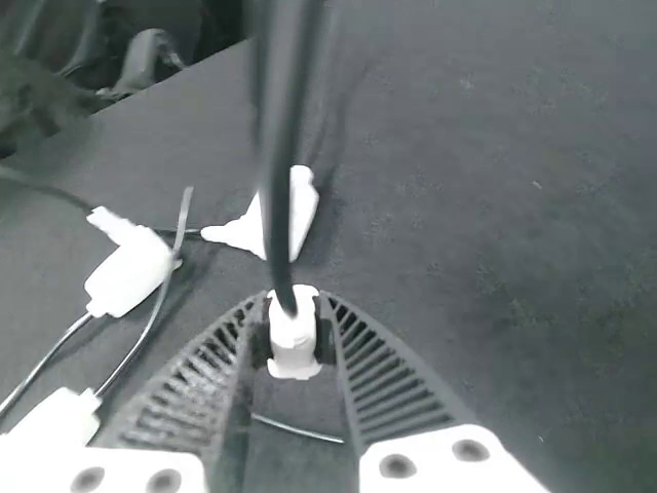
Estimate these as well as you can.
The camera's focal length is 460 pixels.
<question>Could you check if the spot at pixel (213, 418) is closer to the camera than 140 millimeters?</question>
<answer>yep</answer>
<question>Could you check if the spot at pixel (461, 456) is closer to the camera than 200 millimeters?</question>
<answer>yep</answer>
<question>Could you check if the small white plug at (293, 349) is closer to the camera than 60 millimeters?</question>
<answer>nope</answer>
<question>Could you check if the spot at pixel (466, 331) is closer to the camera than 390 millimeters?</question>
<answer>yep</answer>
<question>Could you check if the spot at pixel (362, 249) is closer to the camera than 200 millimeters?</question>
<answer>nope</answer>
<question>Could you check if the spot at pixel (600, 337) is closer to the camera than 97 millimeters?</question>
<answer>nope</answer>
